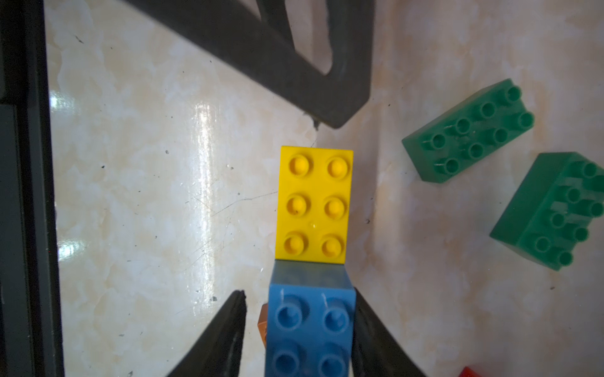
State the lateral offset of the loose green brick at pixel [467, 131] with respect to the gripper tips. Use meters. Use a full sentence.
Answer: The lateral shift required before the jaws line up with the loose green brick at pixel [467, 131] is 0.100 m to the right.
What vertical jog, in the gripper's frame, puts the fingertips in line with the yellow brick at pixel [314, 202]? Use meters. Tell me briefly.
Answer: You'd move 0.040 m up.
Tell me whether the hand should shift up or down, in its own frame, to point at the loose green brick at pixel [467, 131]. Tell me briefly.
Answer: The gripper should go up.
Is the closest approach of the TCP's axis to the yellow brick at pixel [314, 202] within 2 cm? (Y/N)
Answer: N
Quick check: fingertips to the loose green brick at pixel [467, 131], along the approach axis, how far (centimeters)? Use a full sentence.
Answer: Measured along the approach axis, the fingertips are short of the loose green brick at pixel [467, 131] by 6.2 cm.
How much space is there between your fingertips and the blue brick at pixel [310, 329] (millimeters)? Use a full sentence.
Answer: The Euclidean distance from the gripper fingertips to the blue brick at pixel [310, 329] is 21 mm.
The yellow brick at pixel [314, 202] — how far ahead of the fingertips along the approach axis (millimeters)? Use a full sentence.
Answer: Moving straight along its axis, the tool tip reaches the level of the yellow brick at pixel [314, 202] after 16 mm.
